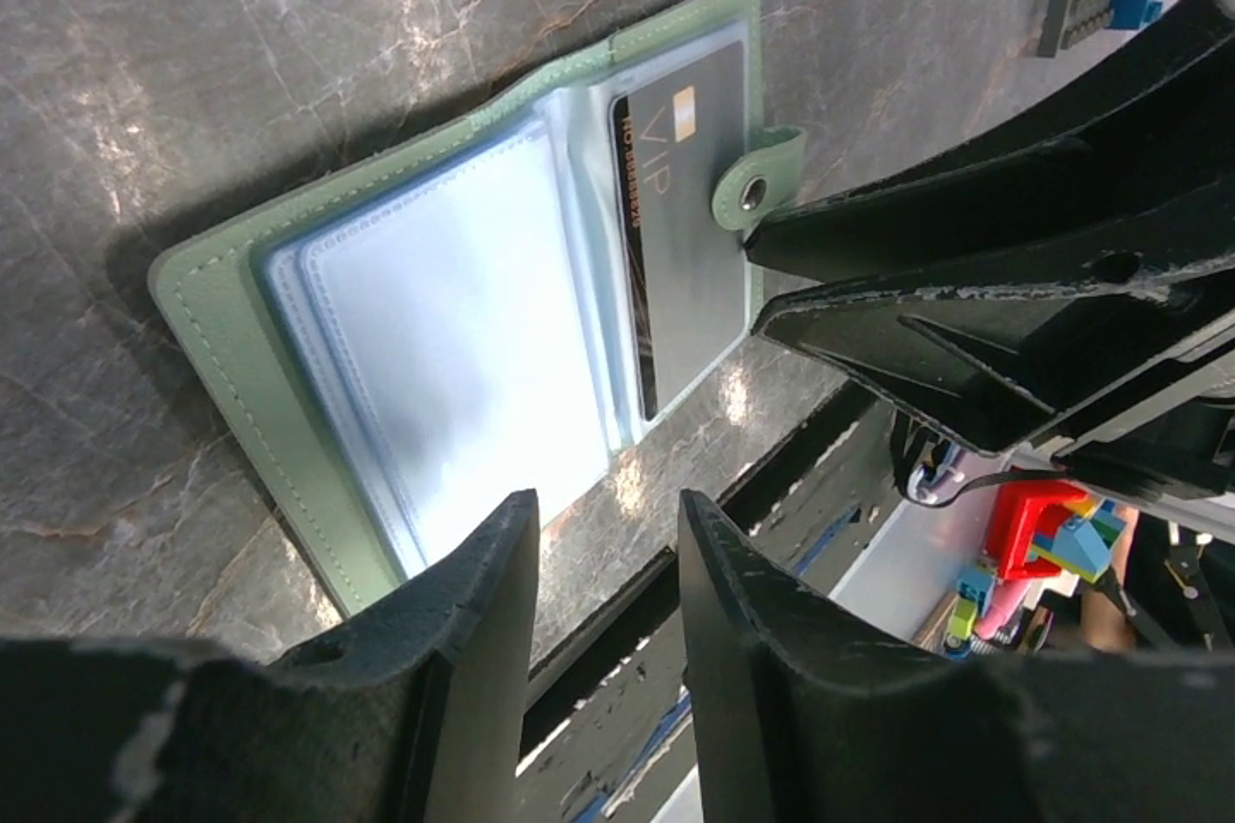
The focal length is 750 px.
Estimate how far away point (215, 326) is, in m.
0.109
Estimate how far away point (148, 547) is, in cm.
12.0
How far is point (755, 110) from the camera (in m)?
0.200
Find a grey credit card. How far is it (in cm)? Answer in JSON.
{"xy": [678, 120], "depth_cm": 17.0}
